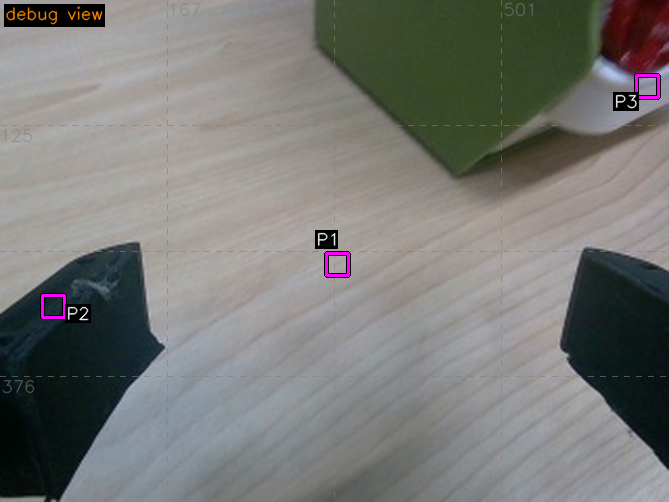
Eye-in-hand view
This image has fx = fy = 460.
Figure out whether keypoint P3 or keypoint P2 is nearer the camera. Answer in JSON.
{"estimate": "keypoint P2"}
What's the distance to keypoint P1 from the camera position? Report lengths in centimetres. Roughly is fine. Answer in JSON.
{"estimate_cm": 16}
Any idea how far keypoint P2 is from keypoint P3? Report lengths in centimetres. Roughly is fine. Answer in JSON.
{"estimate_cm": 16}
